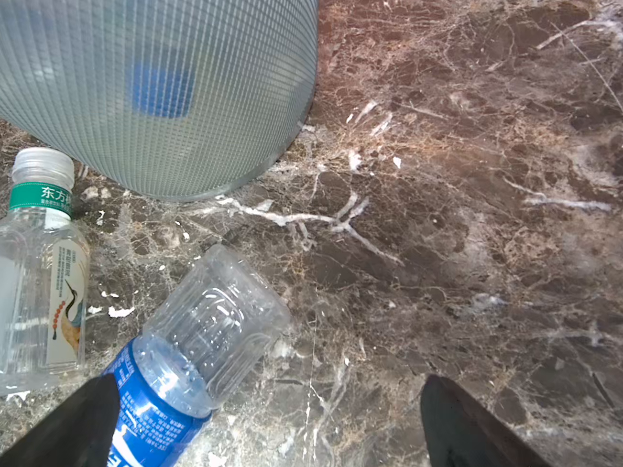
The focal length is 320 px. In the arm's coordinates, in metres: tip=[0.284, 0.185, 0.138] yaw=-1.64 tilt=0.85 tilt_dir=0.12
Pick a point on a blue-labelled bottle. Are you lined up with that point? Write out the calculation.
Blue-labelled bottle: at (205, 337)
Where the gripper would land if it went straight down: (305, 365)
Offset right in the picture ≈ -0.046 m
Offset up in the picture ≈ 0.017 m
Picture right, in the arm's axes = (cos(yaw), sin(yaw)) = (cos(-1.64), sin(-1.64)) = (-0.069, -0.998)
Picture up, in the arm's axes = (-sin(yaw), cos(yaw)) = (0.998, -0.069)
Move = offset right * picture right + offset up * picture up = -0.046 * (-0.069, -0.998) + 0.017 * (0.998, -0.069) = (0.020, 0.045) m
Target = tip + move = (0.284, 0.185) + (0.020, 0.045) = (0.304, 0.230) m
Length of the move = sqrt(0.020^2 + 0.045^2) = 0.049 m
Lined up (within 0.02 m)? 0.049 >= 0.02, so no
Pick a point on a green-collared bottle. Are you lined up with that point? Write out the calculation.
Green-collared bottle: at (20, 351)
Where the gripper would land if it went straight down: (305, 365)
Offset right in the picture ≈ -0.161 m
Offset up in the picture ≈ 0.011 m
Picture right, in the arm's axes = (cos(yaw), sin(yaw)) = (cos(-1.64), sin(-1.64)) = (-0.069, -0.998)
Picture up, in the arm's axes = (-sin(yaw), cos(yaw)) = (0.998, -0.069)
Move = offset right * picture right + offset up * picture up = -0.161 * (-0.069, -0.998) + 0.011 * (0.998, -0.069) = (0.022, 0.160) m
Target = tip + move = (0.284, 0.185) + (0.022, 0.160) = (0.306, 0.345) m
Length of the move = sqrt(0.022^2 + 0.160^2) = 0.162 m
Lined up (within 0.02 m)? 0.162 >= 0.02, so no
